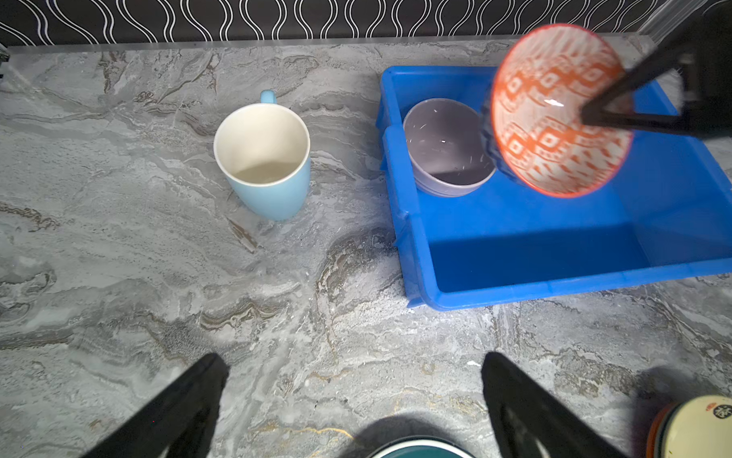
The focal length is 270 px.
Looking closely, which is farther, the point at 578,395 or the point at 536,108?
the point at 578,395

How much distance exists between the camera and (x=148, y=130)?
33.1 centimetres

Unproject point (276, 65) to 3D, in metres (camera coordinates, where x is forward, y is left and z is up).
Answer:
(0.398, 0.138, 0.235)

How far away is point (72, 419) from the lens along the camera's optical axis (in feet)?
0.76

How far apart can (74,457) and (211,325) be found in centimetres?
13.2

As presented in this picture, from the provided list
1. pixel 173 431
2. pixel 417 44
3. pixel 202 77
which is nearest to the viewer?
pixel 173 431

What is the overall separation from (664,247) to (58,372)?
0.67 m

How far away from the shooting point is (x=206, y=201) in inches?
12.33

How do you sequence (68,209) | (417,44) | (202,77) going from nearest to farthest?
(68,209) → (202,77) → (417,44)

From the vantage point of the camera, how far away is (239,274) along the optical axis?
0.960 ft

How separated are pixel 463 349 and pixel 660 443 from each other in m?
0.19

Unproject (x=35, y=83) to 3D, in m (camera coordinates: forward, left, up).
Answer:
(0.327, 0.436, 0.178)

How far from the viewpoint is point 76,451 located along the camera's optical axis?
0.23m

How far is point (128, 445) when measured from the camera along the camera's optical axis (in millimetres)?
66

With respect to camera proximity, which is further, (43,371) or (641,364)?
(641,364)

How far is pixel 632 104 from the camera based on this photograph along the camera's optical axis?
22.4 centimetres

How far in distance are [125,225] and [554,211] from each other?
53.0 cm

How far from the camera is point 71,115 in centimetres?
32.1

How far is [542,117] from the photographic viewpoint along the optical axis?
23.8 centimetres

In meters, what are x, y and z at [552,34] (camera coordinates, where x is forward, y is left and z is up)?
(0.206, -0.141, 0.139)

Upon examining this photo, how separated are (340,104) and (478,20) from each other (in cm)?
33.4

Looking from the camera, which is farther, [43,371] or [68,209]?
[68,209]

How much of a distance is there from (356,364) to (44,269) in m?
0.33
